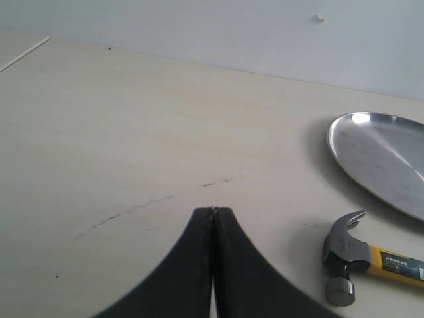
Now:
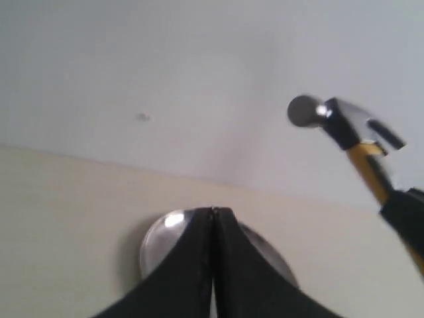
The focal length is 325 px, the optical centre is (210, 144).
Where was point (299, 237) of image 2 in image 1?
out of view
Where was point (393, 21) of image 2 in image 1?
out of view
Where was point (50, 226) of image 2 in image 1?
[244, 114]
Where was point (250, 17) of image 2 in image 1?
out of view
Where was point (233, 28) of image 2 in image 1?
out of view
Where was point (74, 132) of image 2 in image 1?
[252, 43]
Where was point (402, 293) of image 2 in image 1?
out of view
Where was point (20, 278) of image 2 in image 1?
[230, 144]
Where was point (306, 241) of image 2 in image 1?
out of view
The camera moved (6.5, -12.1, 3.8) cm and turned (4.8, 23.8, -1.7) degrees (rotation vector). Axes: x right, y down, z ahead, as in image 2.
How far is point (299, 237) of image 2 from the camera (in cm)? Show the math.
Same point in image 1: out of view, so can't triangulate
Estimated depth ≈ 66.5 cm
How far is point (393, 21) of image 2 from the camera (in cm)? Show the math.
Same point in image 1: out of view, so can't triangulate
Estimated depth ≈ 61.1 cm
